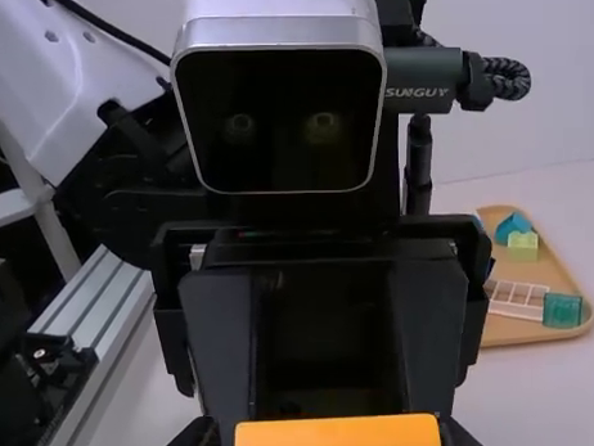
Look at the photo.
Relative to the camera, is the spot at pixel (31, 418) nearer than the spot at pixel (156, 258)?
(A) No (B) Yes
Answer:
(A)
What distance separates the spot at pixel (140, 26) from the camera?
(A) 71 cm (B) 118 cm
Answer:
(A)
Tell me the distance from the viewpoint to the spot at pixel (170, 194).
(A) 10 cm (B) 21 cm
Answer:
(B)
